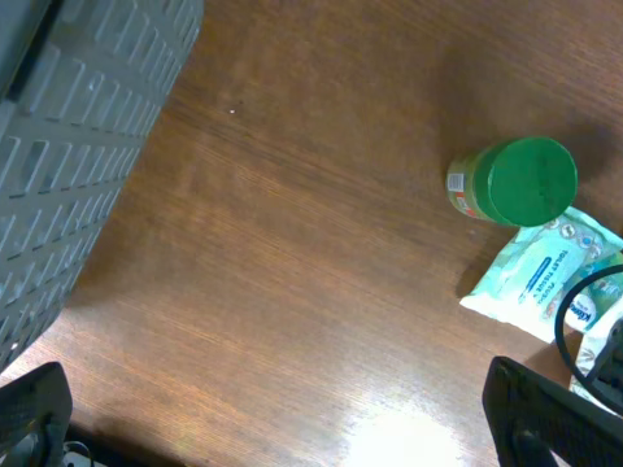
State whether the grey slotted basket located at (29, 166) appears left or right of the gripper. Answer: Easy: left.
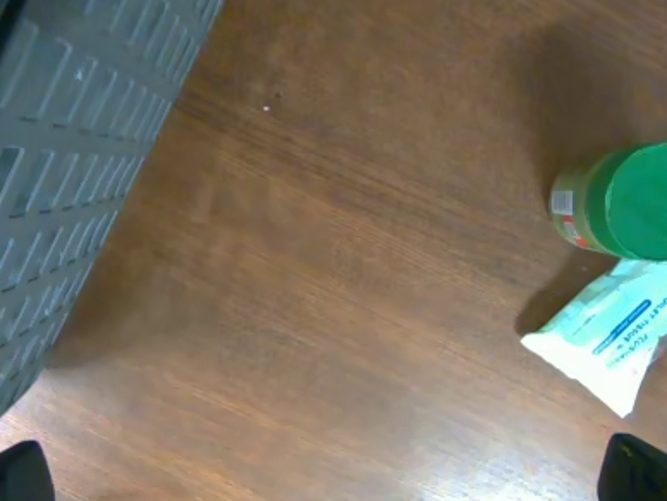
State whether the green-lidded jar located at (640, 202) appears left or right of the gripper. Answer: Easy: right.
